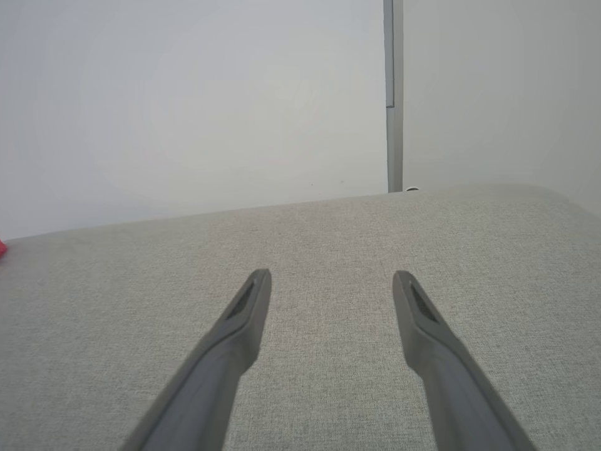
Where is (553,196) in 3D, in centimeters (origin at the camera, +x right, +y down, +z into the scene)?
(34.4, -3.9, 38.4)

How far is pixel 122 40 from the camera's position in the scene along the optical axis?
0.52 meters

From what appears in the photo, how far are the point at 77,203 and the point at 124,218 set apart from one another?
0.10 meters

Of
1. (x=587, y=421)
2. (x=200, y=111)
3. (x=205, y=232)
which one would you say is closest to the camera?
(x=587, y=421)

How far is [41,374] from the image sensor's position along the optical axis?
0.25 m

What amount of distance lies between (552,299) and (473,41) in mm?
496

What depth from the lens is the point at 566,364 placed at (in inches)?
7.15

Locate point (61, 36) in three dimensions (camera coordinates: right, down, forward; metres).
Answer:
(-0.394, -0.313, 0.515)

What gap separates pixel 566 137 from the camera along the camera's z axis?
0.58 meters

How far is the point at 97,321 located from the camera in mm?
292

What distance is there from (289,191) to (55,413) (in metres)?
0.49

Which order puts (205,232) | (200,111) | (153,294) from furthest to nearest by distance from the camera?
(200,111) > (205,232) > (153,294)

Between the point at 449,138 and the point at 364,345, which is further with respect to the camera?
the point at 449,138

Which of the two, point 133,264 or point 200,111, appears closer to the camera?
point 133,264

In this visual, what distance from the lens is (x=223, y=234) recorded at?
15.56 inches

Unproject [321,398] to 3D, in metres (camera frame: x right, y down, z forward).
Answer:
(0.013, 0.111, 0.196)

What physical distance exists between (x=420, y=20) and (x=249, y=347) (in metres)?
0.61

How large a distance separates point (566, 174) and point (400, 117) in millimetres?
403

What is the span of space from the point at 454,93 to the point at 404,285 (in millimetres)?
598

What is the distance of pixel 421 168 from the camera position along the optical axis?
24.86 inches

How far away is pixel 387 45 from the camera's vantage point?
52.3 centimetres

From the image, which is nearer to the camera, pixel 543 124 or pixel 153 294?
pixel 153 294

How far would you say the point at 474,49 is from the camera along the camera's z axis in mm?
521
